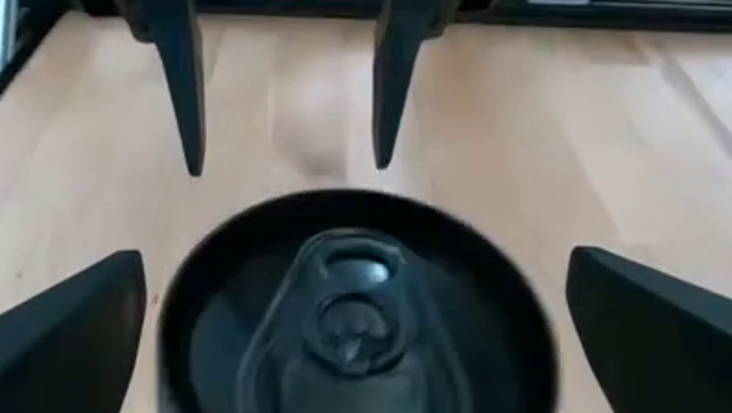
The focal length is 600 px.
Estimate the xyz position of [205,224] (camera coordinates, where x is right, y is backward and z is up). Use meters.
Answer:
(-0.084, -0.306, -0.009)

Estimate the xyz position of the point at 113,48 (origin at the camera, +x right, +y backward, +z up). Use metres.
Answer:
(-0.191, -0.430, 0.119)

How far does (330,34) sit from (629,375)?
415mm

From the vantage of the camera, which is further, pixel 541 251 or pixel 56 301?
pixel 541 251

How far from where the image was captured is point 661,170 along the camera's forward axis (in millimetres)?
375

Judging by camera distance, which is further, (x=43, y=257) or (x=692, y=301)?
(x=43, y=257)

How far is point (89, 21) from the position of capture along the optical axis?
18.09 inches

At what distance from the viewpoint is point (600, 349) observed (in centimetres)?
10.3

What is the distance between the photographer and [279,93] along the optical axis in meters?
0.404

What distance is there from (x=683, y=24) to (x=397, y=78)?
15.39 inches

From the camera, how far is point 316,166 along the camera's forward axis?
0.348 metres

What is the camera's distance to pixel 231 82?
1.343 feet

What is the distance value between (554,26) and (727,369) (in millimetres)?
478

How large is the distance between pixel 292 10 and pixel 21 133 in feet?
0.779

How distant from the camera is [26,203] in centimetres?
30.3

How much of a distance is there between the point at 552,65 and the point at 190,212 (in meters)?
0.297

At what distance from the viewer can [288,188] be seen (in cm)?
33.2

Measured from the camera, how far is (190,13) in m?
0.214

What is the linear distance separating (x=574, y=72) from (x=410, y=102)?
134 millimetres

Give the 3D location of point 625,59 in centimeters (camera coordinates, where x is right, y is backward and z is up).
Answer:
(19.6, -47.9, 11.2)

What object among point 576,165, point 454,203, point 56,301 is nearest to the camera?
point 56,301

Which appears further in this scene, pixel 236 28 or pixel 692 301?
pixel 236 28

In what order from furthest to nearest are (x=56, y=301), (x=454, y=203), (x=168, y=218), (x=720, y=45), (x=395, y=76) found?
1. (x=720, y=45)
2. (x=454, y=203)
3. (x=168, y=218)
4. (x=395, y=76)
5. (x=56, y=301)
